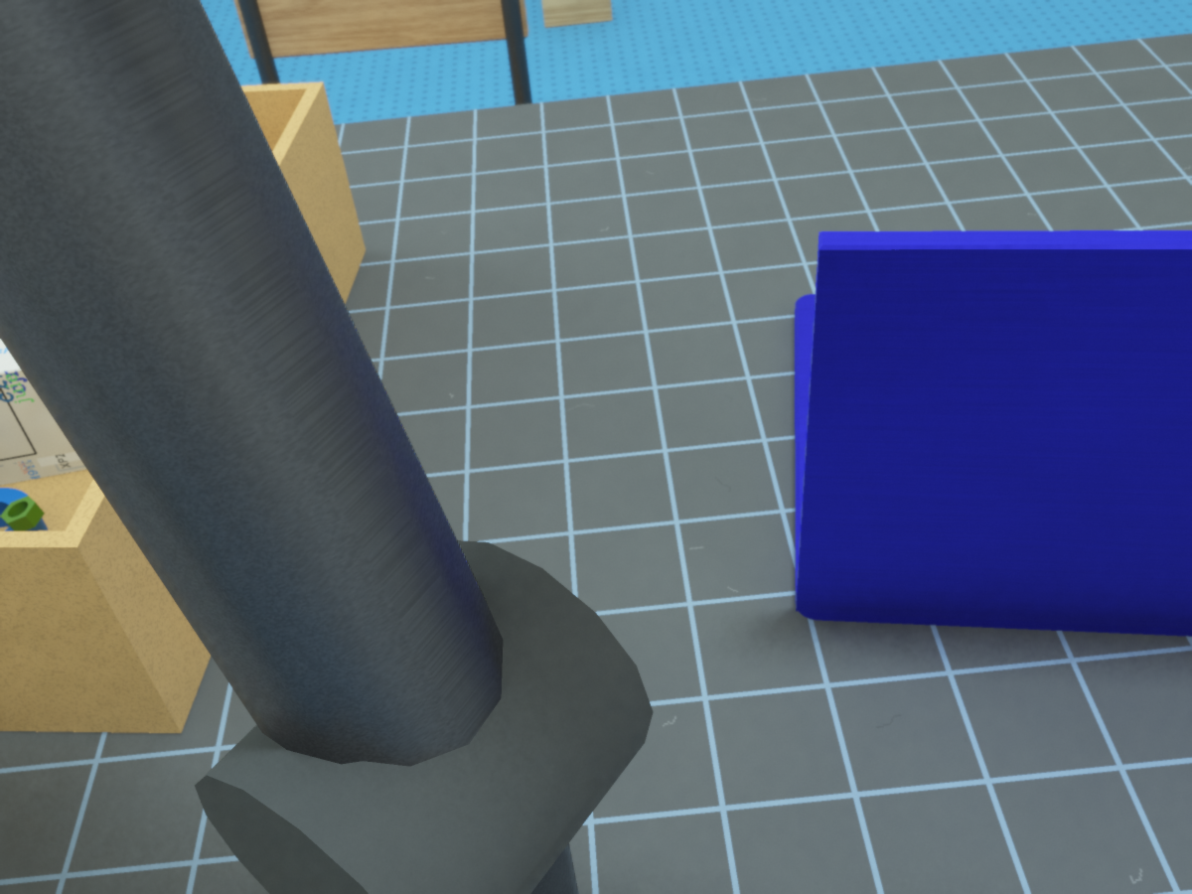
Is the point at 22,730 at less than 90 centimeters from the camera?
Answer: yes
Range to the point at 196,597 (centimetres)?
Answer: around 21.3 centimeters
How far away does the point at 1130,568 sit from the point where this was shot (centimetres)?
Answer: around 47.2 centimeters
Range to the nut at 23,515 (centimetres)?
Answer: around 57.7 centimeters
30 centimeters: is the point at 1191,809 farther than that from the camera?
Answer: yes
